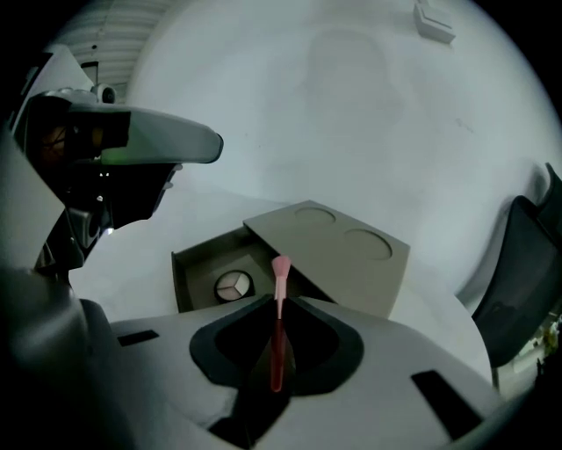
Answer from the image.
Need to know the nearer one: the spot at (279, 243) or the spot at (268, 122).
the spot at (279, 243)
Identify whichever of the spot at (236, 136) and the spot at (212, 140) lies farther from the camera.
the spot at (236, 136)
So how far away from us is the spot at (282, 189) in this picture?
15.8 inches
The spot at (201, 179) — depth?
22.8 inches
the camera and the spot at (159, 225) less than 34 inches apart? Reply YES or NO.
YES
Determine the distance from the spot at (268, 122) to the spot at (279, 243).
13.8 inches
